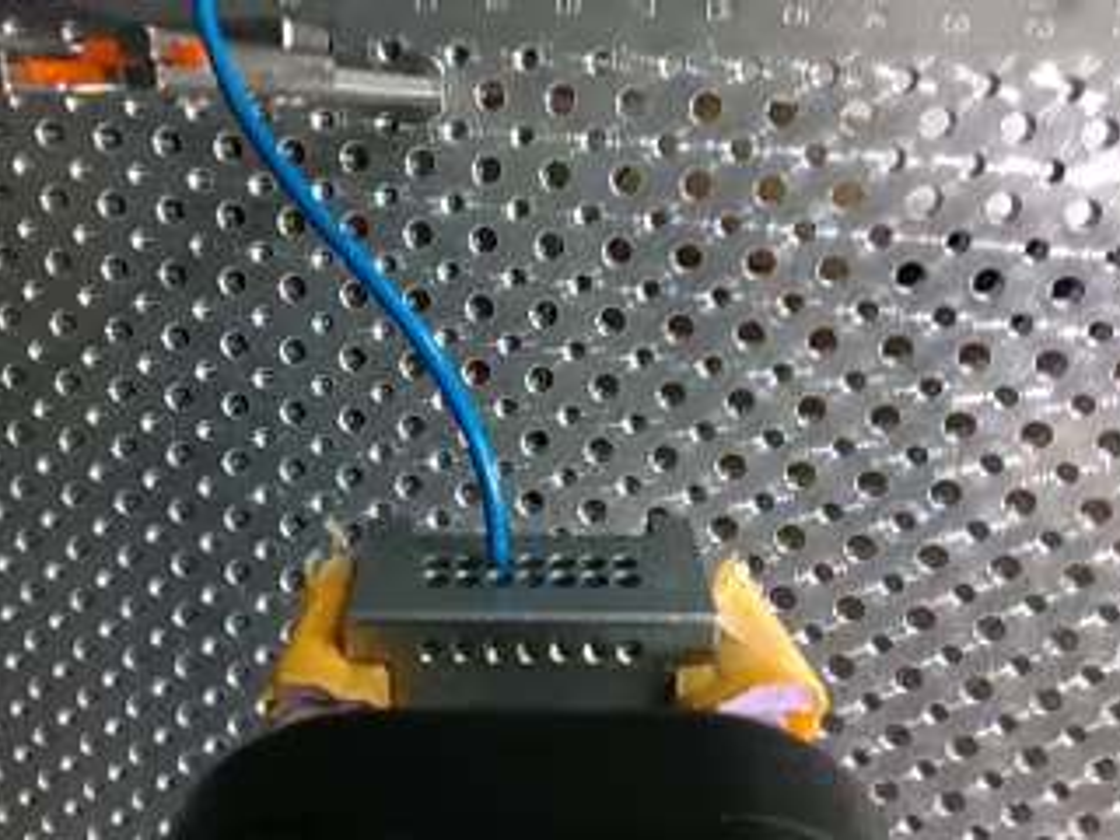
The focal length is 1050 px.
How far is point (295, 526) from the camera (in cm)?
35.8
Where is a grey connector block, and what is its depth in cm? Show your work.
Pixel: (565, 631)
Edges: (348, 612), (712, 612)
Apparent size = 712 - 348 = 364 px
Real size ≈ 4.3 cm
Depth = focal length × real size / apparent size = 1050 × 4.3 / 364 = 12.4 cm
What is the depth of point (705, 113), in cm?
28.9
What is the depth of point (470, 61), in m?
0.296
